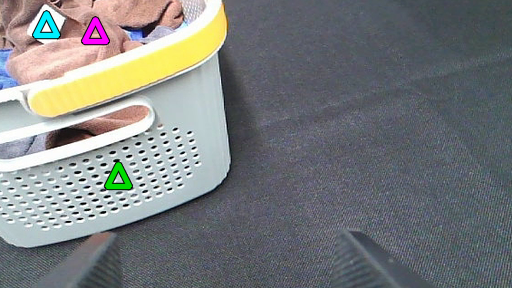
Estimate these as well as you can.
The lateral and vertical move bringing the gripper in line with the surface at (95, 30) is five inches to the left and one inch up.
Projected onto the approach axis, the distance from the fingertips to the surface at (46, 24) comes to fourteen inches.
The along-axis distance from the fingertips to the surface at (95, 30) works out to sixteen inches.
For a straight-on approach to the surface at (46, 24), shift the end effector seven inches to the left and one inch up.
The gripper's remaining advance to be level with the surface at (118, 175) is nine inches.
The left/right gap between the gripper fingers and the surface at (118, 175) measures three inches to the left.
